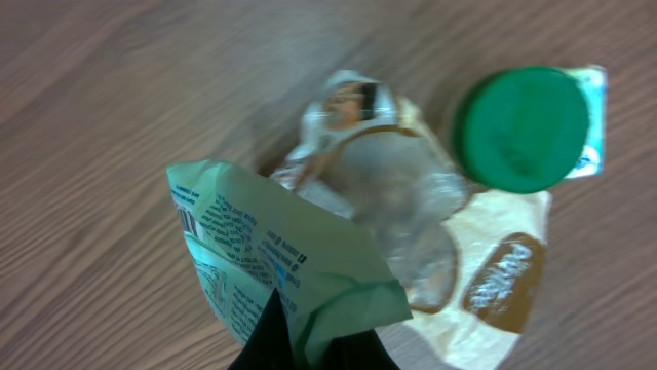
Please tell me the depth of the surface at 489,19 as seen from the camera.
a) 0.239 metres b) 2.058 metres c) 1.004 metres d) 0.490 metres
a
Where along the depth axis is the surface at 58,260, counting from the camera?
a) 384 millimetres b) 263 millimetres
b
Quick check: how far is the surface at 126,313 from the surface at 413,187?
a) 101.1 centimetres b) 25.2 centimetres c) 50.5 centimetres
b
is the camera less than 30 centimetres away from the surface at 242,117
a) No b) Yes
b
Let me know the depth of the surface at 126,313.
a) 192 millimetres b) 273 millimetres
b
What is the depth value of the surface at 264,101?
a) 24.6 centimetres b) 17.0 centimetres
a
